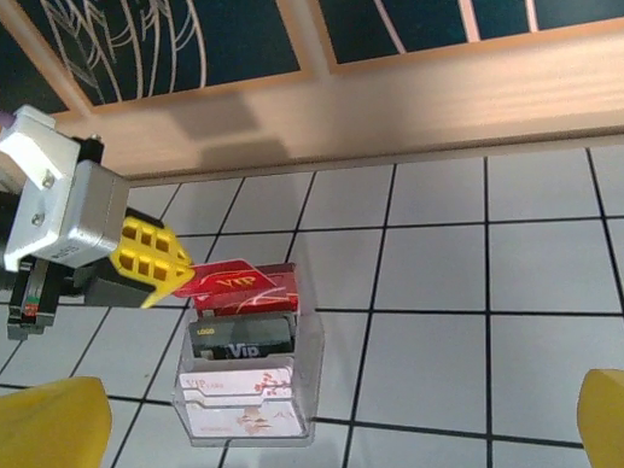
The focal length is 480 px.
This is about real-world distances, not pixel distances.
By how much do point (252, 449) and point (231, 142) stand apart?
0.395 metres

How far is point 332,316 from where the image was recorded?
43.5cm

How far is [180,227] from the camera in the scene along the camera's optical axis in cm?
59.5

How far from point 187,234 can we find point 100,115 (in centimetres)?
22.9

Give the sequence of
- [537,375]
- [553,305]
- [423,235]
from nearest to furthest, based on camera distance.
[537,375], [553,305], [423,235]

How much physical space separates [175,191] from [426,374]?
16.85 inches

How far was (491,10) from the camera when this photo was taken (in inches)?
17.19

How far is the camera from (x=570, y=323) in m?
0.360

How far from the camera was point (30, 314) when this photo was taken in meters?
0.256

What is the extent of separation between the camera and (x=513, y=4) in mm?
427

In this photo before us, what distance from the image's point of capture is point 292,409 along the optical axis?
0.357 metres

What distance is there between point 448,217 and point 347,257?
0.355ft

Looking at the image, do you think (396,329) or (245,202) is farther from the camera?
(245,202)

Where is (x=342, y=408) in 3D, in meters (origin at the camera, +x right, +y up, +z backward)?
(0.024, -0.137, -0.375)

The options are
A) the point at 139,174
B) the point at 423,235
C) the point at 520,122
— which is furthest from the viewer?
the point at 139,174

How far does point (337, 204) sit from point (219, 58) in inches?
8.52

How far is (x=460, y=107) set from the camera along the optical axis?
51.9cm

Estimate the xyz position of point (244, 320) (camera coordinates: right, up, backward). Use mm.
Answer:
(-55, -70, -390)

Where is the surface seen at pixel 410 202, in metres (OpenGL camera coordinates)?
(0.105, 0.034, -0.501)

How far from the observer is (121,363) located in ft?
1.571

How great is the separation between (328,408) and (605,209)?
0.986ft

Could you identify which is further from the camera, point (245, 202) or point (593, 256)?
point (245, 202)

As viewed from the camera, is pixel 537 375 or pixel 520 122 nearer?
pixel 537 375
